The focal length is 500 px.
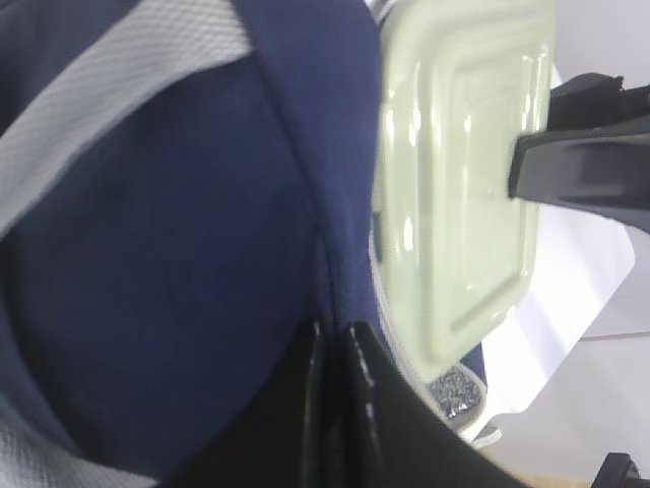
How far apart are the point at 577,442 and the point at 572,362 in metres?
0.194

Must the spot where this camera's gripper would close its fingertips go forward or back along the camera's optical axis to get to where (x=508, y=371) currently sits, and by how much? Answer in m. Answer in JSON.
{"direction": "forward", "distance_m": 0.369}

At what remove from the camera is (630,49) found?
26.44 inches

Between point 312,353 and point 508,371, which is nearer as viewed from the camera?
point 312,353

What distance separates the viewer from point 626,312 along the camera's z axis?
2.857 ft

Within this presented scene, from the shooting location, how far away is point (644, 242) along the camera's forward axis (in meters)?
0.792

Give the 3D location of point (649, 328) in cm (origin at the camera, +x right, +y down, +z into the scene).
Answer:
(54.6, 17.1, 84.9)

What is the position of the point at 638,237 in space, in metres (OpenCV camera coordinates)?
(0.492, 0.016, 0.793)

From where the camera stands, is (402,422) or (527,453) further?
(527,453)

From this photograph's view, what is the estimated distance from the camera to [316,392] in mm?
87

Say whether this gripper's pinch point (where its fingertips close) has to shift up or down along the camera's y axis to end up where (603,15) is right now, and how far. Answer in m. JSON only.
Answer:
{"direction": "up", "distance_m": 0.318}

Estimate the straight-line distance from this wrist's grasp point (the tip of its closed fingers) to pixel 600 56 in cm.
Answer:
74.7

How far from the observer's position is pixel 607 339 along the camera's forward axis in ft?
3.005

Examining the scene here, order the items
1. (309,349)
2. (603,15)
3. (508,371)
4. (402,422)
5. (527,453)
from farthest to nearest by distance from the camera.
(527,453) > (603,15) > (508,371) > (309,349) > (402,422)

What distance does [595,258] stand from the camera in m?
0.660

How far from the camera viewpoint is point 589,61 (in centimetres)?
71.5

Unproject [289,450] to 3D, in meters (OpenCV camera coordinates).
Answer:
(-0.005, 0.030, 0.068)

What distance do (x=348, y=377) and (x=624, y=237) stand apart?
76.6 centimetres

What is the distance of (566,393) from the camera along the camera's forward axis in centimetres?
103.2

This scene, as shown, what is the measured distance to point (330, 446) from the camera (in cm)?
9.5

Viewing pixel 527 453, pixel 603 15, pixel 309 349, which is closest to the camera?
pixel 309 349

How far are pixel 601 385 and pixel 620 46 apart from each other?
0.628m

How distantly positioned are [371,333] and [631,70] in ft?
2.421

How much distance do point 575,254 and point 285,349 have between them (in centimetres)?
61.0

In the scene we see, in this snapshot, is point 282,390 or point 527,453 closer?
point 282,390

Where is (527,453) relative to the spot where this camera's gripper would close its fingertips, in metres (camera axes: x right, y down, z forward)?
(0.473, 0.499, 1.063)

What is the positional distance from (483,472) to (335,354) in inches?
1.76
